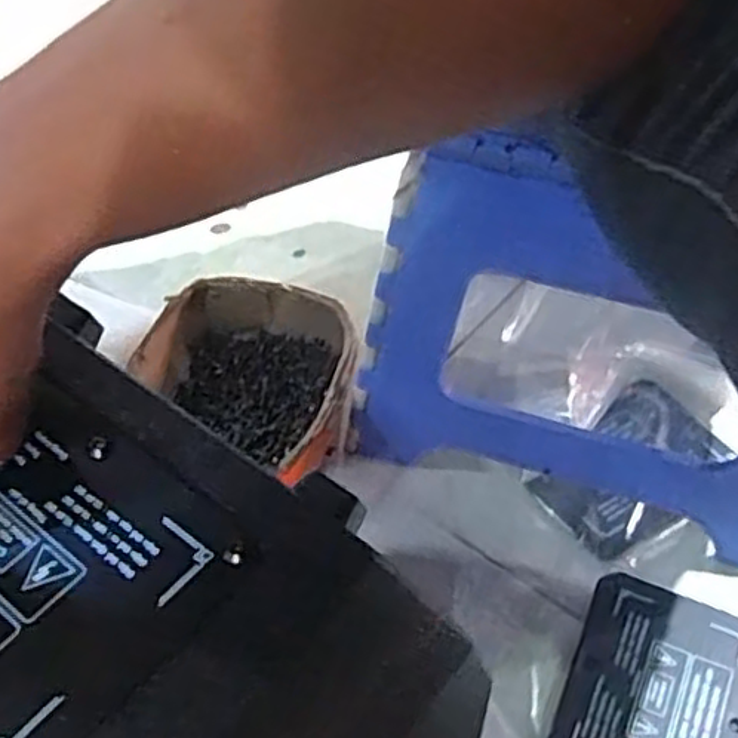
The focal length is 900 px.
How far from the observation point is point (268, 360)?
0.704 m

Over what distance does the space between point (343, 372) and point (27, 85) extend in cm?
41.4

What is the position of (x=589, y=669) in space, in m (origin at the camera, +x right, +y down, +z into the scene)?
(0.136, 0.186, 0.549)

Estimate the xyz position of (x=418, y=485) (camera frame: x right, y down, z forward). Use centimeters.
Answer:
(3.5, 8.5, 64.6)

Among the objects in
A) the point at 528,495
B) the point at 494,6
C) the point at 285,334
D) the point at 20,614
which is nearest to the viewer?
the point at 494,6

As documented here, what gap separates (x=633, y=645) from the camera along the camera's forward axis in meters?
0.558

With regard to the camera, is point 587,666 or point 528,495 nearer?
point 587,666

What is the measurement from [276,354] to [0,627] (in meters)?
0.469

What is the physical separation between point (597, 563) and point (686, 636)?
7.2 centimetres

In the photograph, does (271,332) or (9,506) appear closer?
(9,506)

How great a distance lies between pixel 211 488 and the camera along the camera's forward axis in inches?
11.03

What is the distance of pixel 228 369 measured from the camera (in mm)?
704

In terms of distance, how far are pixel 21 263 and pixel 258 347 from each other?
0.488 m

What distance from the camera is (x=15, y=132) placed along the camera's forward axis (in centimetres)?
22.9

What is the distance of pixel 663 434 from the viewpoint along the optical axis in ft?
2.191

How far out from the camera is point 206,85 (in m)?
0.223

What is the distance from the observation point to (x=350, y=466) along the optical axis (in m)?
0.656

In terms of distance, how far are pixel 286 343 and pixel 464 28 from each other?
49.9 centimetres

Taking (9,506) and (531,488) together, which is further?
(531,488)

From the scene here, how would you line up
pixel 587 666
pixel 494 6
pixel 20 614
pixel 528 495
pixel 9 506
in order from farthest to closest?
pixel 528 495 → pixel 587 666 → pixel 9 506 → pixel 20 614 → pixel 494 6

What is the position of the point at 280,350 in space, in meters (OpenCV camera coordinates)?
(-0.070, -0.014, 0.709)

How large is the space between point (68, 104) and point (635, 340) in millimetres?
579

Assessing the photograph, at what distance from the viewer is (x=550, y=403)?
0.689 metres
